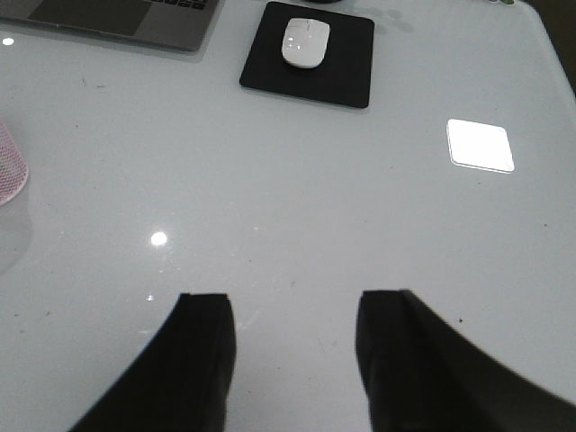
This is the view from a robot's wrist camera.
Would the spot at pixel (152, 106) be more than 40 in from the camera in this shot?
No.
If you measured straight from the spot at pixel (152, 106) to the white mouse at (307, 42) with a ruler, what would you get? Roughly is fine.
The white mouse at (307, 42) lies at a distance from the spot at pixel (152, 106) of about 9 in.
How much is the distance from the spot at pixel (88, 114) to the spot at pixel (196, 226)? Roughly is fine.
As the crow flies, the spot at pixel (88, 114) to the spot at pixel (196, 226) is 8 in.
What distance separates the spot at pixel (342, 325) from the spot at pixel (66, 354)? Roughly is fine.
The straight-line distance between the spot at pixel (342, 325) and the spot at pixel (66, 354) is 9 in.
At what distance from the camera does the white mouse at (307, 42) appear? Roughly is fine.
The white mouse at (307, 42) lies at roughly 23 in from the camera.
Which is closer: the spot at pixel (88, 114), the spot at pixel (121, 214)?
Between the spot at pixel (88, 114) and the spot at pixel (121, 214), the one closer to the camera is the spot at pixel (121, 214).
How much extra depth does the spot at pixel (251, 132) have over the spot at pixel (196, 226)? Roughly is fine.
Behind the spot at pixel (196, 226), at a greater camera distance, sits the spot at pixel (251, 132), by 3 in.
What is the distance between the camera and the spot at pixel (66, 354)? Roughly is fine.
Relative to the camera, the spot at pixel (66, 354) sits at a depth of 13 in.
